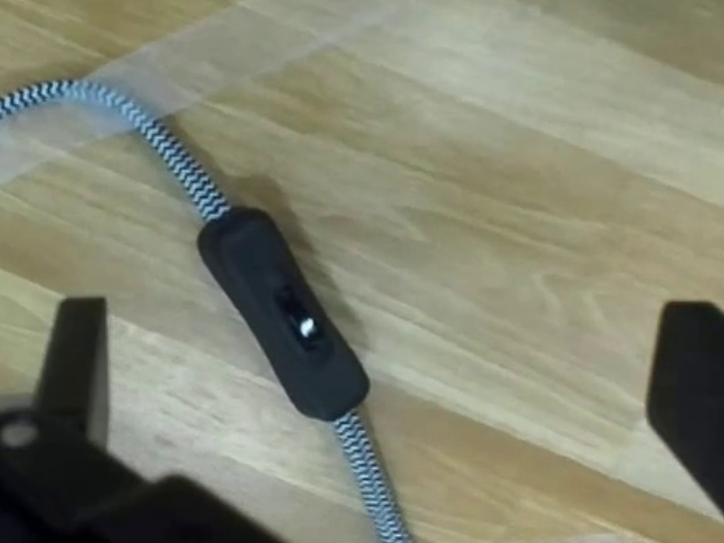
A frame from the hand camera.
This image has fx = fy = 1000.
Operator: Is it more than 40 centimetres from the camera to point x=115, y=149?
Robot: no
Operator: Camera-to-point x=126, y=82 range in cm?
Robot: approx. 24.4 centimetres
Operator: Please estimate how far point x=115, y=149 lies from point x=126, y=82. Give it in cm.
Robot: approx. 1.8 centimetres
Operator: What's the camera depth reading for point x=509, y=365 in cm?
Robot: approx. 27.5 centimetres
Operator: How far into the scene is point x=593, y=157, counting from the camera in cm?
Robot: approx. 25.9 centimetres
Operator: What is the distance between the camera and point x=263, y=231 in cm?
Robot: approx. 24.5 centimetres
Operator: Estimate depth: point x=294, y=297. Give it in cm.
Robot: approx. 24.8 centimetres
